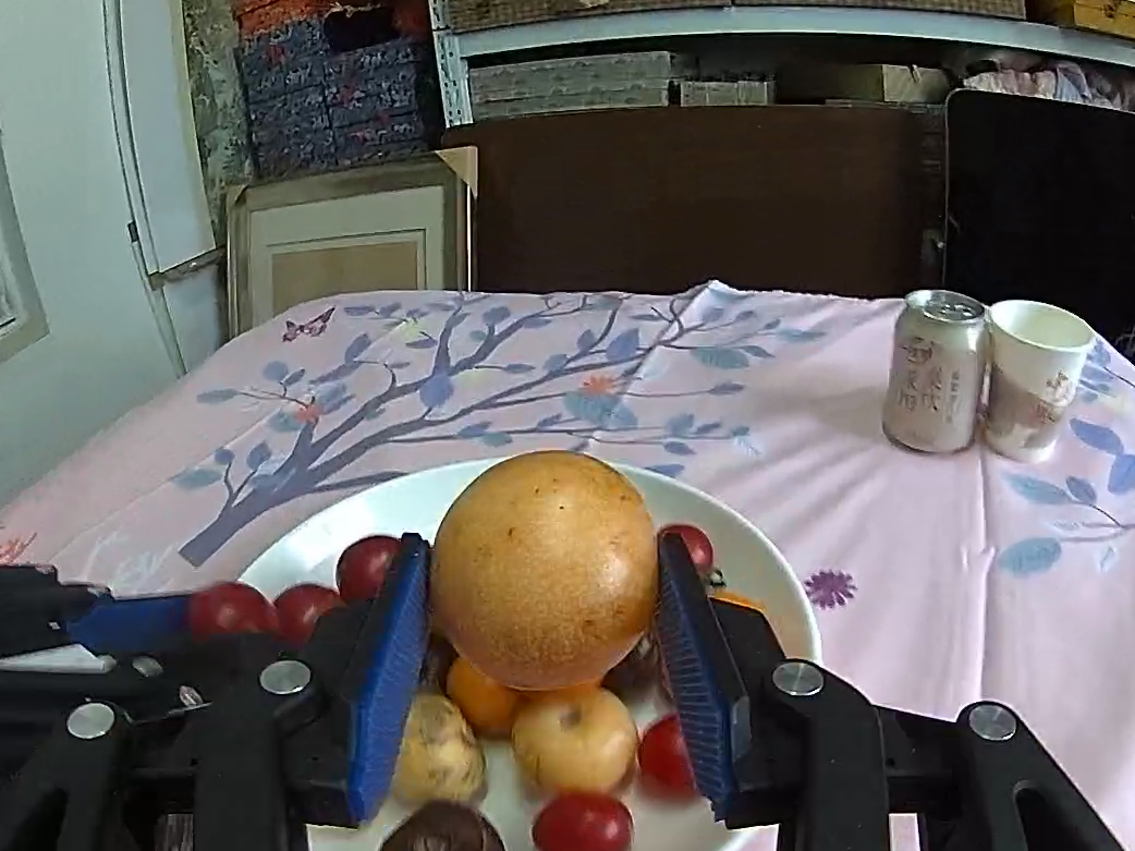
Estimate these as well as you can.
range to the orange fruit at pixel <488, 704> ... 22.3 cm
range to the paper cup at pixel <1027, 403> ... 32.8 cm
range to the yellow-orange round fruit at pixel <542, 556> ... 10.4 cm
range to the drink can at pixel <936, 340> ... 34.7 cm
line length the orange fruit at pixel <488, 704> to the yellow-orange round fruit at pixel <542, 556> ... 15.0 cm
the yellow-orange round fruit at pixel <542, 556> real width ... 3.8 cm
